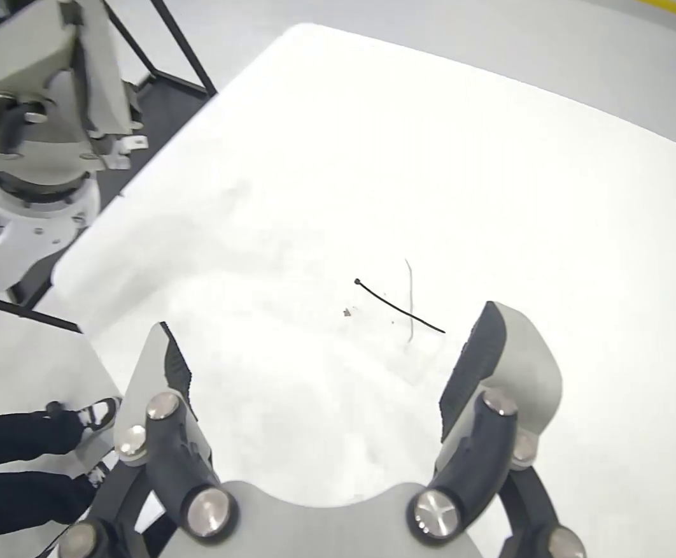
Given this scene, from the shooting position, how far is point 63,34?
101mm

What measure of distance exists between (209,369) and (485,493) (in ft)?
1.040

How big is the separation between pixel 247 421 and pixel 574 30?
1740mm

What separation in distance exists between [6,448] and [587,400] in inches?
44.13

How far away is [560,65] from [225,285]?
1446mm

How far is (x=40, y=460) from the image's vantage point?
2.733 feet

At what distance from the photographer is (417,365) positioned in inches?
11.05

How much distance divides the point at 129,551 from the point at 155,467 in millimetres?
19

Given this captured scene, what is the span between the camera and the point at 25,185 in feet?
0.621

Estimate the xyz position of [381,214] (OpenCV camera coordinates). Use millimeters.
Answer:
(46, -67, 350)

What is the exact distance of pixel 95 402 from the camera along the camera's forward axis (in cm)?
87.9

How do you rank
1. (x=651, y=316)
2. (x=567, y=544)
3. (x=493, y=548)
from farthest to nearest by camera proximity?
(x=651, y=316) → (x=493, y=548) → (x=567, y=544)

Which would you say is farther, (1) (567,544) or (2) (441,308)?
(2) (441,308)

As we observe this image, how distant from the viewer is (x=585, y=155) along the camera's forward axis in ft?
1.067

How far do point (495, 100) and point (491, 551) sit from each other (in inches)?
17.95

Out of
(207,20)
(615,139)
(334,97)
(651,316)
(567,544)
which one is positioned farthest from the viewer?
(207,20)

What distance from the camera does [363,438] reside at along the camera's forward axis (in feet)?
0.872

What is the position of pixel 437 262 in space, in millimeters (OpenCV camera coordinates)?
(98, -13, 315)

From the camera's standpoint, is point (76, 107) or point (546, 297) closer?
point (76, 107)

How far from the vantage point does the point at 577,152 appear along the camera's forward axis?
0.328 meters

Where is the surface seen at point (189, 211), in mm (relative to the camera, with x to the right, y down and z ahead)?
(-206, -88, 419)

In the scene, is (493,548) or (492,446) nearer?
(492,446)

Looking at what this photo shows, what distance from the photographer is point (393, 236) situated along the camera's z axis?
337mm
